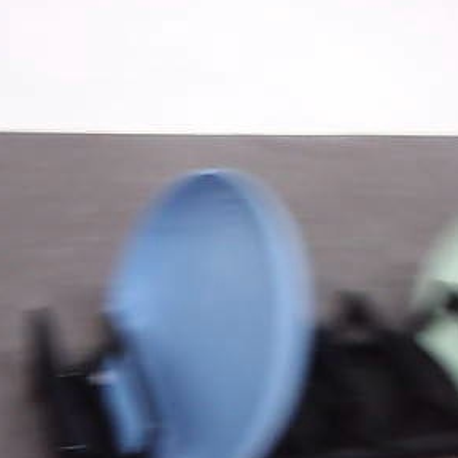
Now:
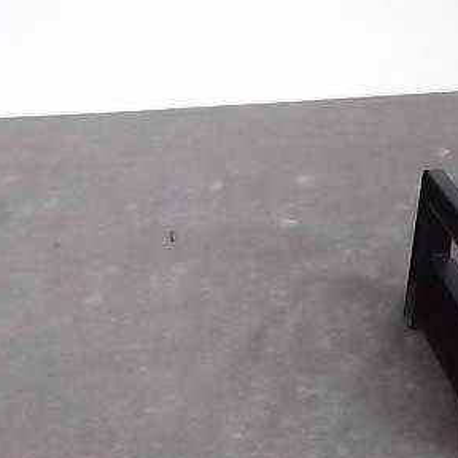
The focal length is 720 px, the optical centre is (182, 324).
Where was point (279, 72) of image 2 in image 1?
out of view
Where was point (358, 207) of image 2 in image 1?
[16, 272]
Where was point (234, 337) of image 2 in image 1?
out of view
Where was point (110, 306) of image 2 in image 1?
out of view
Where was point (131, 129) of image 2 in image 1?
out of view
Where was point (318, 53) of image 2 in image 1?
out of view
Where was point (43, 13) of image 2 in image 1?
out of view
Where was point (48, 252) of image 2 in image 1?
out of view
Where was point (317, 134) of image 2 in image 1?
out of view
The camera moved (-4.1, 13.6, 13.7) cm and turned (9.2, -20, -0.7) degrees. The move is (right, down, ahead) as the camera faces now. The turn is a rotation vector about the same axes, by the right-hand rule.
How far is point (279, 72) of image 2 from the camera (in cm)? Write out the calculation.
Match in image 1: out of view, so can't triangulate
Depth by eye ≈ 68.8 cm
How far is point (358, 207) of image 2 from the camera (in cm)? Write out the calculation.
Match in image 1: (16, 272)
Lens distortion: small
Corrected for the turn = (16, 272) rotated by (-9.2, 20, 0.7) degrees = (271, 388)
Parallax in y = 388 − 207 = 181 px
Pixels from centre = 388 − 324 = 64 px
Depth = (focal length × move down − pixels from centre × move ahead) / parallax = (720 × 13.6 − 64 × 13.7) / 181 = (9792 − 876.8) / 181 = 8915.2 / 181 = 49.3 cm
